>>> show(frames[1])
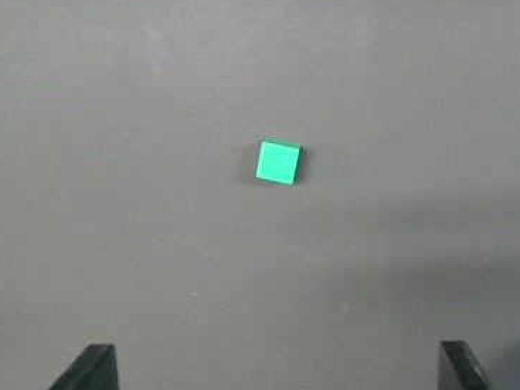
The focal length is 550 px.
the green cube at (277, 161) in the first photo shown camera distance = 528 mm
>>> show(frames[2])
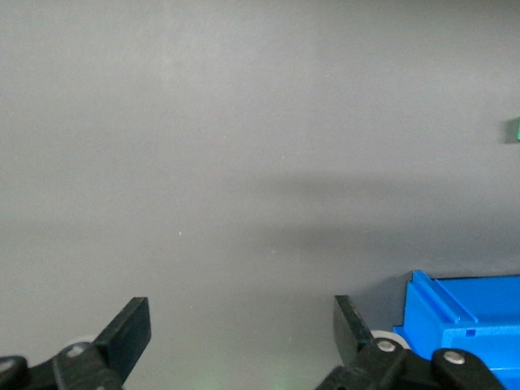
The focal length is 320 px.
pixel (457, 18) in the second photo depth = 435 mm
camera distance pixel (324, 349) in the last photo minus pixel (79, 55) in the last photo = 149 mm
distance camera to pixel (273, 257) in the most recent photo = 541 mm
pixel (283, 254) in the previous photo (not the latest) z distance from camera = 579 mm
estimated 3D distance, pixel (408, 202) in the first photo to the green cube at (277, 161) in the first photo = 144 mm
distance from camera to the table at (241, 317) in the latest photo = 576 mm
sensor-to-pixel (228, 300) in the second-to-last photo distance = 595 mm
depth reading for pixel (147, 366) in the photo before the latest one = 621 mm
